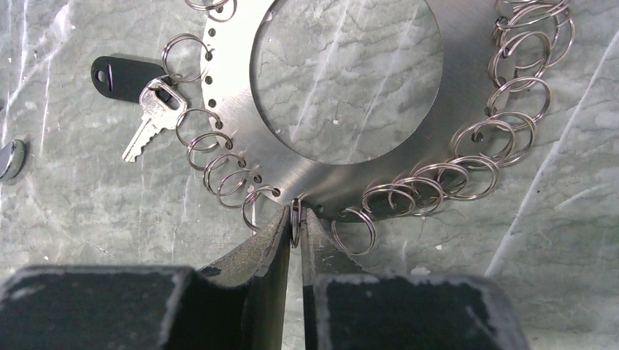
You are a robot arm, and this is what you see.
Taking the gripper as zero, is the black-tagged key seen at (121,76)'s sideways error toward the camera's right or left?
left
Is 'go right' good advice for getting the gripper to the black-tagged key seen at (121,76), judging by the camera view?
no
